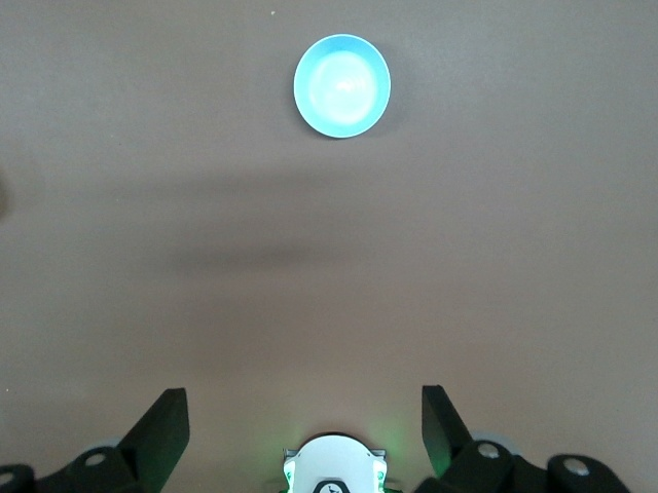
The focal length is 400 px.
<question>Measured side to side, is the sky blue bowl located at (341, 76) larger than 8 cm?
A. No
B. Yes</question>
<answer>B</answer>
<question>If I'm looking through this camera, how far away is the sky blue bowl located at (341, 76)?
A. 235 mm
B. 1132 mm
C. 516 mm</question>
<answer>C</answer>
